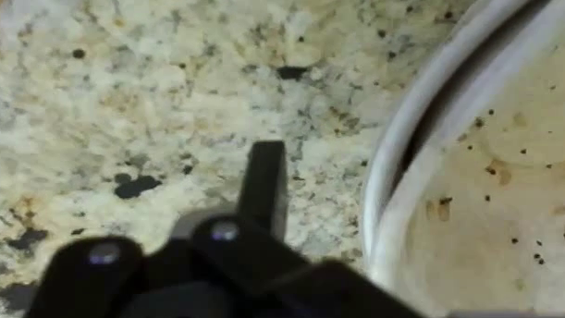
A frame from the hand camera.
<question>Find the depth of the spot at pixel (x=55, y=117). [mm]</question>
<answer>Around 243 mm.</answer>
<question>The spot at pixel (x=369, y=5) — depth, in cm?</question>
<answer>The spot at pixel (x=369, y=5) sits about 22.9 cm away.</answer>
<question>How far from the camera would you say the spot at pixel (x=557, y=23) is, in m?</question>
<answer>Its depth is about 0.146 m.</answer>
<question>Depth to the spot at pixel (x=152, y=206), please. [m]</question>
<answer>Roughly 0.279 m from the viewpoint.</answer>
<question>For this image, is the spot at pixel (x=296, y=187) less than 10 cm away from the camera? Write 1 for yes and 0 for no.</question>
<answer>0</answer>
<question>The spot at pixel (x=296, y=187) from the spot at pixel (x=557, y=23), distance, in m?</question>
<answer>Approximately 0.155 m.</answer>
